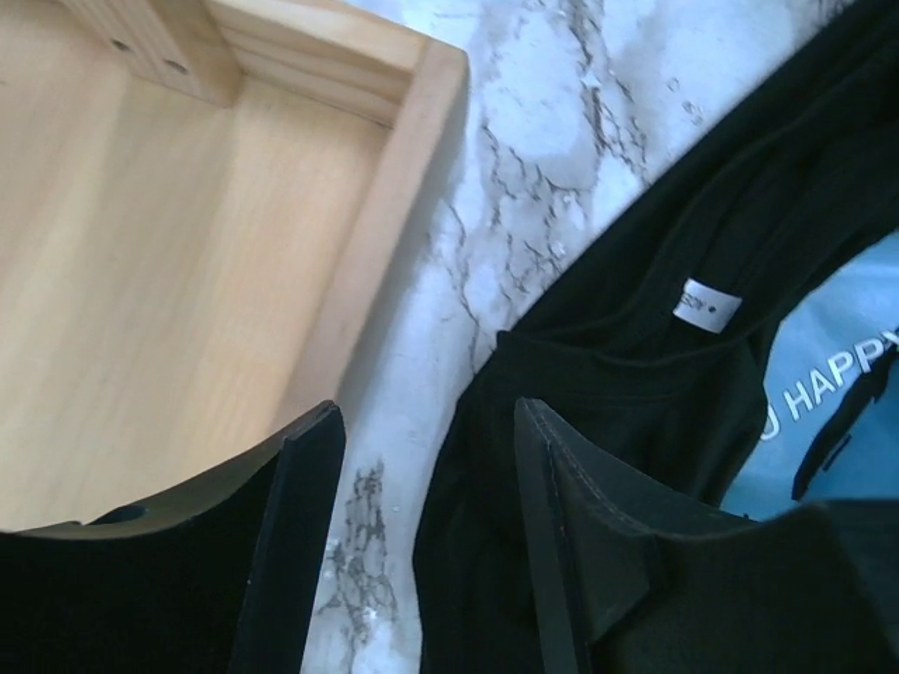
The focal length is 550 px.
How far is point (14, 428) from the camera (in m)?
0.213
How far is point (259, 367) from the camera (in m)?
0.218
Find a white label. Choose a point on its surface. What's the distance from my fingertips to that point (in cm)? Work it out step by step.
Where the fingertips would meet: at (428, 412), depth ≈ 14.9 cm
White label: at (707, 308), depth ≈ 21.0 cm
Ahead = object depth − fingertip depth = 21.0 − 14.9 = 6.1 cm
Right of the fingertips ≈ 10.4 cm
Down from the fingertips ≈ -3.2 cm
Total distance = √(ahead² + right² + down²) = √(6.1² + 10.4² + (-3.2)²) = 12.5 cm
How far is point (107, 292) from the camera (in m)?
0.219
